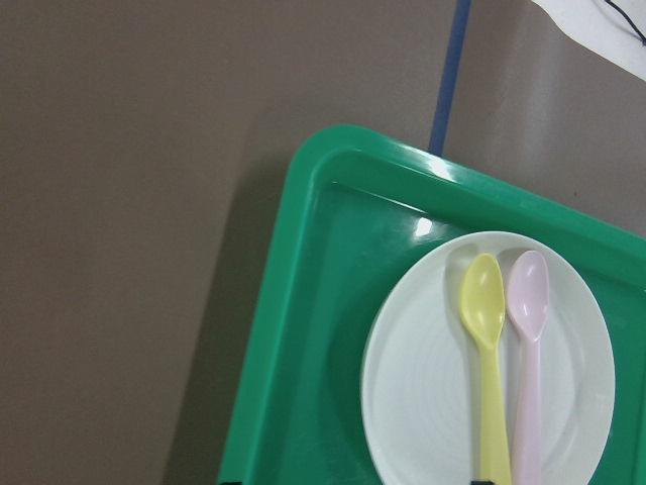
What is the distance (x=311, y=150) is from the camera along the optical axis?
0.24m

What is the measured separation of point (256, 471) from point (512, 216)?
0.20 metres

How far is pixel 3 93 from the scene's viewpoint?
0.716ft

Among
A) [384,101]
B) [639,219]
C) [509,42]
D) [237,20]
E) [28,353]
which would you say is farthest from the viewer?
[639,219]

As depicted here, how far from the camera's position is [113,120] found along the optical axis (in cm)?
23.4

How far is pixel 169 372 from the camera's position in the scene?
0.773 ft

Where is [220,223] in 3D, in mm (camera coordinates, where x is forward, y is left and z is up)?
(250, 55, 11)

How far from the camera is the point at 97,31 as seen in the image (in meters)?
0.23

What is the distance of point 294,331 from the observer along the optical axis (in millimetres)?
259

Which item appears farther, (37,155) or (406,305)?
(406,305)

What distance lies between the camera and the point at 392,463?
0.26 m

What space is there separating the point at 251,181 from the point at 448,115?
0.459ft

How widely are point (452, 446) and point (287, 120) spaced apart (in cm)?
21.5

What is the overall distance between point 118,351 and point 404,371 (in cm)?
15.5

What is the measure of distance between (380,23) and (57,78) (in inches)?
7.35

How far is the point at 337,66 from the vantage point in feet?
0.92

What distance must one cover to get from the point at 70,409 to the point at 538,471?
0.27 meters

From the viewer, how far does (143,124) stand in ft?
0.79

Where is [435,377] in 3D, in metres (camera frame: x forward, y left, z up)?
(0.280, -0.067, -0.079)

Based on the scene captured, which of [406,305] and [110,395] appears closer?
[110,395]

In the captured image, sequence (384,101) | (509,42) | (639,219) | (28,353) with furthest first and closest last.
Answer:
(639,219) → (509,42) → (384,101) → (28,353)

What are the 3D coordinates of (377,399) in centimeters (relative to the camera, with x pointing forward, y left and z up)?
(26.3, -3.0, -8.7)
